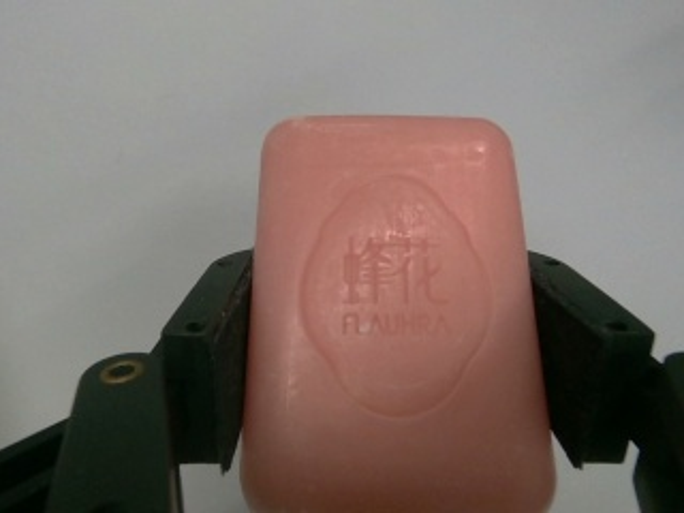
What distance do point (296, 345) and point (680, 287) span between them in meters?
0.175

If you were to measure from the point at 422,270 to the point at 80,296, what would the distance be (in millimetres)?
136

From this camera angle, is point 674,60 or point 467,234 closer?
point 467,234

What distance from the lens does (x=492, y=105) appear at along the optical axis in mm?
212

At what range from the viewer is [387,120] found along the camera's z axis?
3.12 inches

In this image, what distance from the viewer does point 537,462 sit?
68 millimetres

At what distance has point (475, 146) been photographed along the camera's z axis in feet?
0.255

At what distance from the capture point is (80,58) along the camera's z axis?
0.205 meters

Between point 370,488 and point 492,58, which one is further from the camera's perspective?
point 492,58

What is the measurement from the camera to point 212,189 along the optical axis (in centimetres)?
18.2

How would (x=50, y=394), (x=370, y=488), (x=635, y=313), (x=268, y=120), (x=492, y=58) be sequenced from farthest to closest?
(x=492, y=58) > (x=268, y=120) > (x=635, y=313) > (x=50, y=394) > (x=370, y=488)

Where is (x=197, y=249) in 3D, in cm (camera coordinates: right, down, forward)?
(-5.3, -0.3, 17.0)

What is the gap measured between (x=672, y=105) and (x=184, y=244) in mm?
230

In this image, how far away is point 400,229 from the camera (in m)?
0.073

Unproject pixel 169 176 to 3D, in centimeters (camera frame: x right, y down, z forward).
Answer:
(-6.8, -3.2, 18.3)

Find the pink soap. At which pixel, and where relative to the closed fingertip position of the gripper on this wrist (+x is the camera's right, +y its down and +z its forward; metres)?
(394, 321), offset (0.000, 0.002, -0.044)

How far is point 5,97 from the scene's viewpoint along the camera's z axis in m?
0.194

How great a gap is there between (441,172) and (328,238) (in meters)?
0.022
